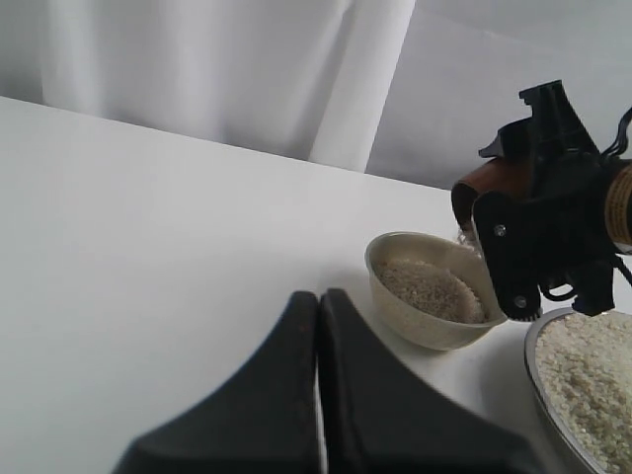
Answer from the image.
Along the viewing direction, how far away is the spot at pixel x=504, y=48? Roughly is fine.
64 cm.
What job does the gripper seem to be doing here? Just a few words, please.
Pouring grains from a cup
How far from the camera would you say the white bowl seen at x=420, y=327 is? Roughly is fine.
37 cm.
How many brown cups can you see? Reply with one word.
One
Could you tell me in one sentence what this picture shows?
A black gripper tilts a reddish-brown cup over a beige bowl on a white surface, with another container of pale grains at the right.
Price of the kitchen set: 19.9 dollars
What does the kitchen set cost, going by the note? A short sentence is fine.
The kitchen set costs 19.9 dollars.
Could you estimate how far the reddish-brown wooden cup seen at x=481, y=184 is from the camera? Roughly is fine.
33 cm.
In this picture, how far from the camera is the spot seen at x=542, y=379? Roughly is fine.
34 cm.
